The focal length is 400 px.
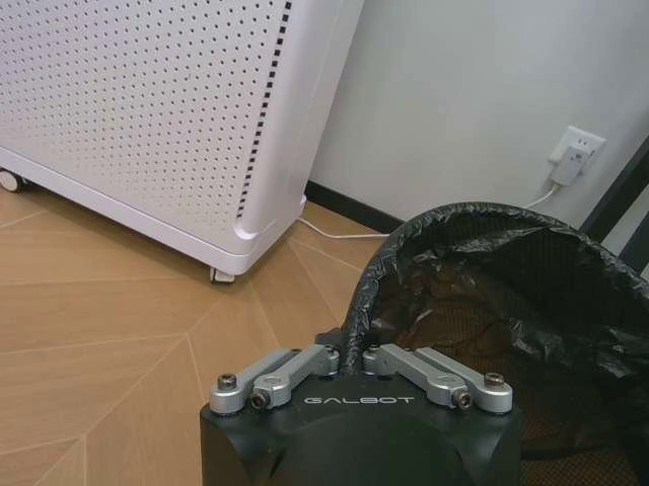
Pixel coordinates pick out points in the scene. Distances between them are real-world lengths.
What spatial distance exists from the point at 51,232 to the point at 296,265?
472mm

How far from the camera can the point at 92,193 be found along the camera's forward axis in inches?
27.68

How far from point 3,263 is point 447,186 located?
3.094 ft

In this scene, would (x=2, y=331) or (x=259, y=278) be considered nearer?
(x=2, y=331)

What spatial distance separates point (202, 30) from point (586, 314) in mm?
543

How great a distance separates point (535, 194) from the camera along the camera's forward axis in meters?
0.979

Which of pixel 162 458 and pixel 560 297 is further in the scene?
pixel 162 458

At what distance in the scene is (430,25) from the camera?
90.0cm

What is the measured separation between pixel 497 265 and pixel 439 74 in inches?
32.25

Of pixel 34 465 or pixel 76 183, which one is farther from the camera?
pixel 76 183

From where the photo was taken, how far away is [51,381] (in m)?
0.500

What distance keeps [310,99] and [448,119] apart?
1.522 ft

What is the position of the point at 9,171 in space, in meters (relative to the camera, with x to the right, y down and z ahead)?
(-0.609, -0.147, 0.757)

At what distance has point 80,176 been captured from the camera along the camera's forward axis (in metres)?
0.696

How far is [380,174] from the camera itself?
42.62 inches

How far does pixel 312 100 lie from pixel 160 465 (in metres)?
0.559

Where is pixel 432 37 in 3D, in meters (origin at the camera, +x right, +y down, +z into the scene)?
(0.241, -0.483, 0.909)

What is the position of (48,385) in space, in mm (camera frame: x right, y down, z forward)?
(-349, 172, 494)

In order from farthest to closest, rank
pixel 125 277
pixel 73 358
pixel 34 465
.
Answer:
pixel 125 277
pixel 73 358
pixel 34 465

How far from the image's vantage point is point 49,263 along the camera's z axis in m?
0.660

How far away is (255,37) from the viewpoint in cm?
51.1

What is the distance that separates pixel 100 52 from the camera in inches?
22.98

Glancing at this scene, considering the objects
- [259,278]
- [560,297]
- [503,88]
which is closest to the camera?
[560,297]
